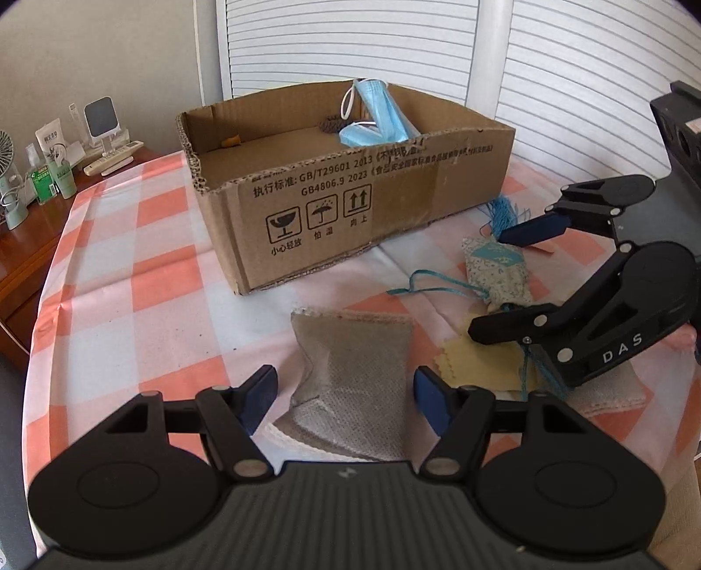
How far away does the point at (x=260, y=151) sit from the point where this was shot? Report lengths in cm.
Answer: Roughly 33.7 centimeters
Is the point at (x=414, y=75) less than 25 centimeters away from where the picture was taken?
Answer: No
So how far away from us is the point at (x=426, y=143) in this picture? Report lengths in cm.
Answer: Roughly 19.3 centimeters
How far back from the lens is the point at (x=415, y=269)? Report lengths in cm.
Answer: Roughly 22.2 centimeters
